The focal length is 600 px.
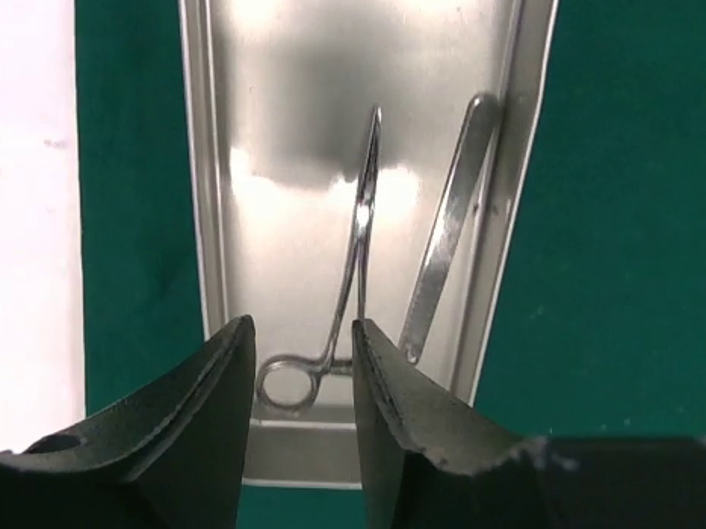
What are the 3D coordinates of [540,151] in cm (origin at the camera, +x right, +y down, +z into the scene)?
(5.8, -3.5, 18.6)

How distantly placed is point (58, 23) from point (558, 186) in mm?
158

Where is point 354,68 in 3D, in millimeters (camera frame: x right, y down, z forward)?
(0, -57, 172)

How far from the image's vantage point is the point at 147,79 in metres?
0.170

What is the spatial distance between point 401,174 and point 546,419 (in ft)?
0.402

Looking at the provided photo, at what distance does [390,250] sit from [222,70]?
0.079m

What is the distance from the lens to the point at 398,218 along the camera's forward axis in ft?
0.643

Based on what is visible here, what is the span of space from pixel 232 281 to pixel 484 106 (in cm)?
10.1

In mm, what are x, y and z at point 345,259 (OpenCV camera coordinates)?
(-3, -2, 204)

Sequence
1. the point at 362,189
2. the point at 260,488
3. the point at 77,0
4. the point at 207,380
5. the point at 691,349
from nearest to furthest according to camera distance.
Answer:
the point at 207,380
the point at 77,0
the point at 362,189
the point at 691,349
the point at 260,488

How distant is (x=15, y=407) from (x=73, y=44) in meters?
0.151

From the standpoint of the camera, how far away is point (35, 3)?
0.529ft

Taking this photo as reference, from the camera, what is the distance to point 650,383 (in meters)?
0.234

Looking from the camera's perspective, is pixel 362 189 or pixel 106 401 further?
pixel 106 401

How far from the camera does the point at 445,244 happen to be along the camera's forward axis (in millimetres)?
201

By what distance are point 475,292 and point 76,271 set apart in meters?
0.141

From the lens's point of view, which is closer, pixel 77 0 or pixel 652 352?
pixel 77 0

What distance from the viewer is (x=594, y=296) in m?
0.213

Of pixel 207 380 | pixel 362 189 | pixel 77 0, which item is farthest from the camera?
pixel 362 189

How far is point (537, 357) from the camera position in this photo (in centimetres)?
22.6

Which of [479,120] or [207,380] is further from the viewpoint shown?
[479,120]

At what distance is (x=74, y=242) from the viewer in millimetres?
200

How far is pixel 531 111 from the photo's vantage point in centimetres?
17.4
